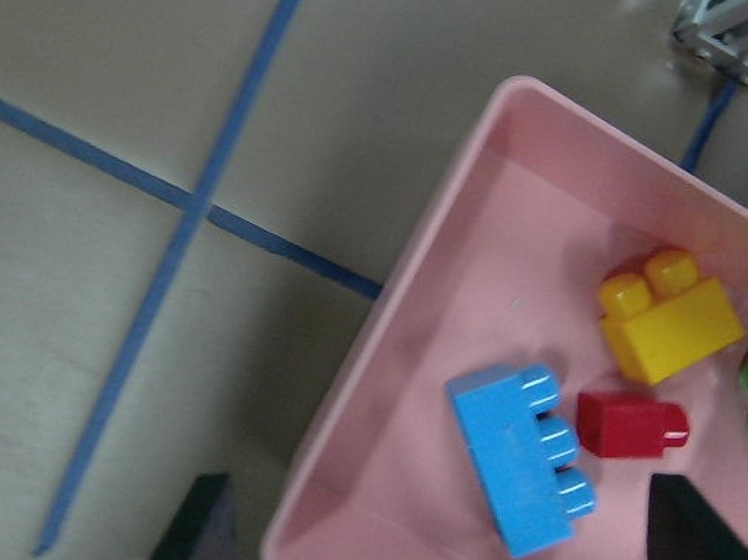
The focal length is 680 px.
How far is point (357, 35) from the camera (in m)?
0.384
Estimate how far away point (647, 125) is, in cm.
40.5
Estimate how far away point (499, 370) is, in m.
0.385
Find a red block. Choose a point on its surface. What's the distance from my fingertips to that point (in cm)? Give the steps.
Where the fingertips would meet: pixel (445, 485), depth ~ 16.0 cm
Red block: pixel (621, 425), depth ~ 37.0 cm
Forward = object depth - fingertip depth = 37.0 - 16.0 = 21.0 cm
Right of the fingertips ~ 11.2 cm
Down from the fingertips ~ 4.3 cm
Total distance = sqrt(forward**2 + right**2 + down**2) = sqrt(21.0**2 + 11.2**2 + 4.3**2) = 24.2 cm
